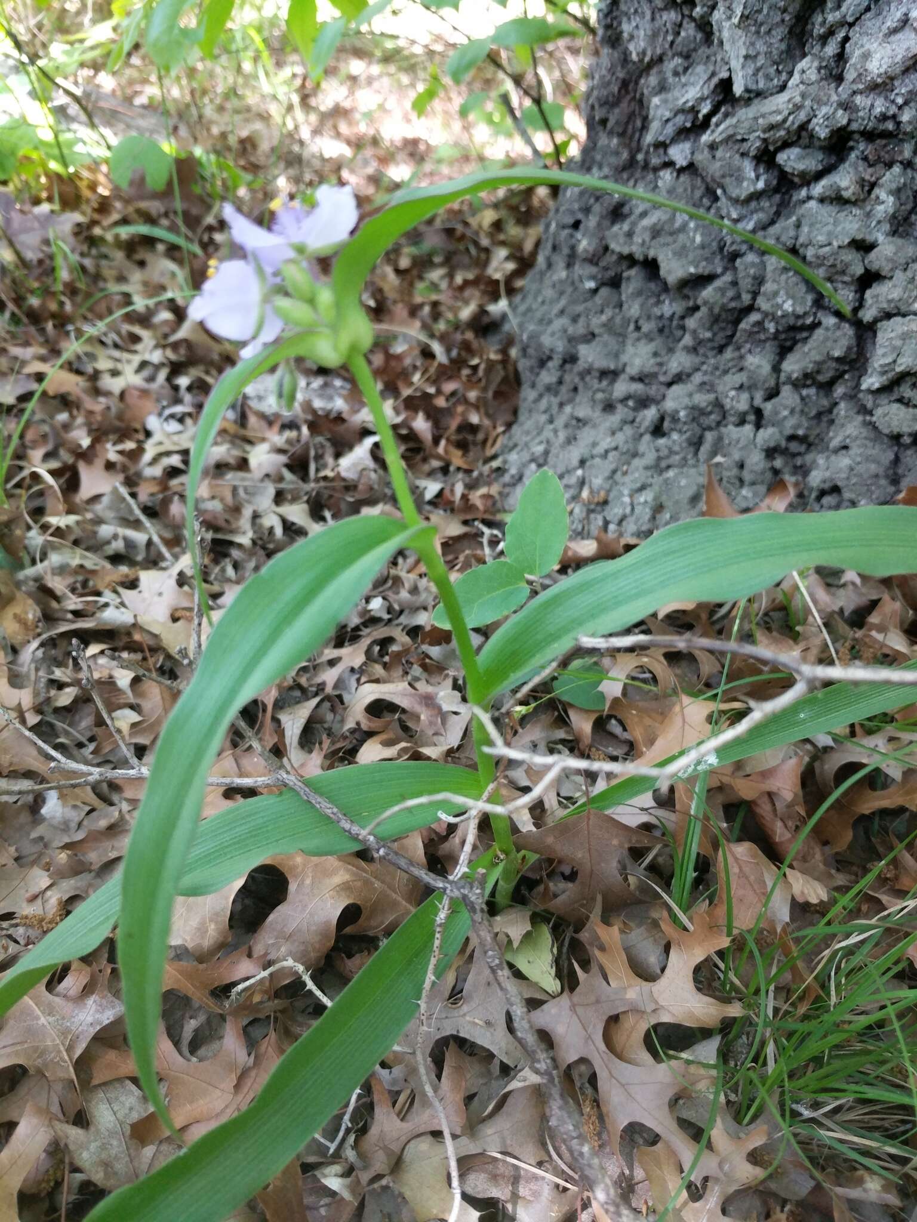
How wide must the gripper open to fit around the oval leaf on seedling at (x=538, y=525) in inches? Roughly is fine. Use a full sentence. In reality, the oval leaf on seedling at (x=538, y=525) is 1 in wide.
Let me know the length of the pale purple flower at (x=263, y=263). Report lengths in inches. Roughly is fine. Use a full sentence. In the real world, the longest dimension of the pale purple flower at (x=263, y=263) is about 2 in.
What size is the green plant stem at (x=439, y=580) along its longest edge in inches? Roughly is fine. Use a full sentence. The overall length of the green plant stem at (x=439, y=580) works out to 7 in.
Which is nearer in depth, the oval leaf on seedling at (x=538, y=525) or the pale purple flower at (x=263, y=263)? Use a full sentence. The oval leaf on seedling at (x=538, y=525) and the pale purple flower at (x=263, y=263) differ in depth, and the closer of them is the pale purple flower.
